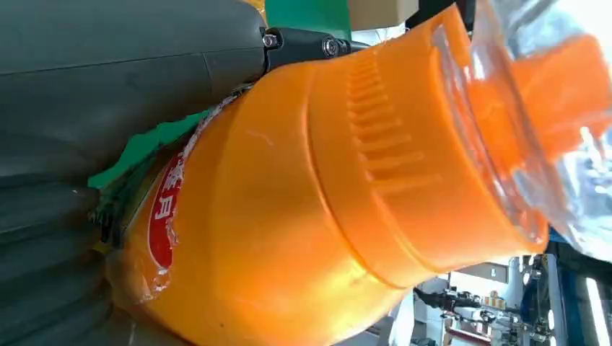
> Estimate how far from the lens pixel 361,32 is.
78.6cm
> What's the 3D distance pixel 390,17 to pixel 361,32?
10.5cm
> From where this photo was taken, how far away is pixel 390,17?
69.4cm
